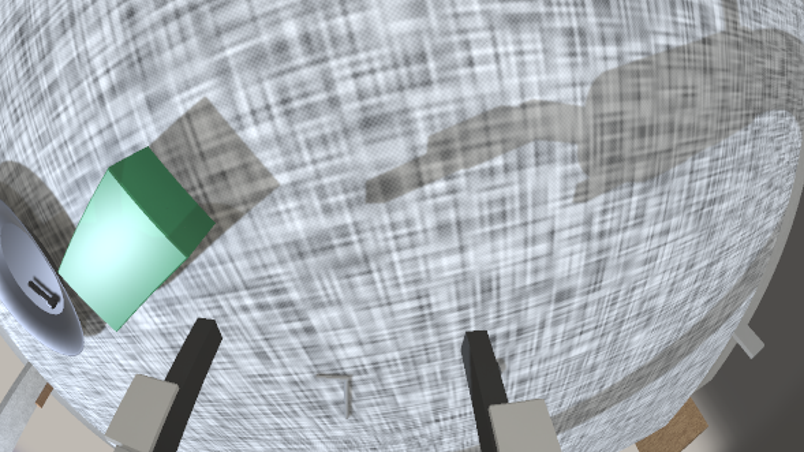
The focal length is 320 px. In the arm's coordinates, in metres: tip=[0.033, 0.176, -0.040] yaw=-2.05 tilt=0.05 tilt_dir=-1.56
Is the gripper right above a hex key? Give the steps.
Hex key: pixel (346, 388)
Spot straight below the gripper: (343, 253)
Error right in the picture ≈ -0.003 m
Error up in the picture ≈ -0.115 m
Picture right, in the arm's axes = (cos(yaw), sin(yaw)) = (cos(-2.05), sin(-2.05)) = (-0.461, -0.887)
Picture up, in the arm's axes = (-sin(yaw), cos(yaw)) = (0.887, -0.461)
Move = error right × picture right + error up × picture up = -0.003 × (-0.461, -0.887) + (-0.115) × (0.887, -0.461) = (-0.101, 0.056) m
Goal = tip + move = (0.033, 0.176) + (-0.101, 0.056) = (-0.068, 0.232) m
Distance to move = √((-0.101)² + 0.056²) = 0.115 m
Lined up (within 0.02 m)? 0.115 ≥ 0.02, so no
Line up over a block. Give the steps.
Block: pixel (131, 236)
Spot straight below the gripper: (343, 253)
Error right in the picture ≈ -0.094 m
Error up in the picture ≈ 0.027 m
Picture right, in the arm's axes = (cos(yaw), sin(yaw)) = (cos(-2.05), sin(-2.05)) = (-0.461, -0.887)
Picture up, in the arm's axes = (-sin(yaw), cos(yaw)) = (0.887, -0.461)
Move = error right × picture right + error up × picture up = -0.094 × (-0.461, -0.887) + 0.027 × (0.887, -0.461) = (0.067, 0.071) m
Goal = tip + move = (0.033, 0.176) + (0.067, 0.071) = (0.100, 0.247) m
Distance to move = √(0.067² + 0.071²) = 0.098 m
Lined up already (within 0.02 m)? 0.098 ≥ 0.02, so no
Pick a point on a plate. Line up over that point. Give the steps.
Plate: pixel (25, 269)
Spot straight below the gripper: (343, 253)
Error right in the picture ≈ -0.287 m
Error up in the picture ≈ -0.026 m
Picture right, in the arm's axes = (cos(yaw), sin(yaw)) = (cos(-2.05), sin(-2.05)) = (-0.461, -0.887)
Picture up, in the arm's axes = (-sin(yaw), cos(yaw)) = (0.887, -0.461)
Move = error right × picture right + error up × picture up = -0.287 × (-0.461, -0.887) + (-0.026) × (0.887, -0.461) = (0.109, 0.267) m
Goal = tip + move = (0.033, 0.176) + (0.109, 0.267) = (0.142, 0.443) m
Distance to move = √(0.109² + 0.267²) = 0.288 m
Lined up already (within 0.02 m)? 0.288 ≥ 0.02, so no
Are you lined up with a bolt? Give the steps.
Bolt: pixel (47, 297)
Spot straight below the gripper: (343, 253)
Error right in the picture ≈ -0.259 m
Error up in the picture ≈ -0.049 m
Picture right, in the arm's axes = (cos(yaw), sin(yaw)) = (cos(-2.05), sin(-2.05)) = (-0.461, -0.887)
Picture up, in the arm's axes = (-sin(yaw), cos(yaw)) = (0.887, -0.461)
Move = error right × picture right + error up × picture up = -0.259 × (-0.461, -0.887) + (-0.049) × (0.887, -0.461) = (0.076, 0.252) m
Goal = tip + move = (0.033, 0.176) + (0.076, 0.252) = (0.109, 0.428) m
Distance to move = √(0.076² + 0.252²) = 0.263 m
Lined up (within 0.02 m)? 0.263 ≥ 0.02, so no
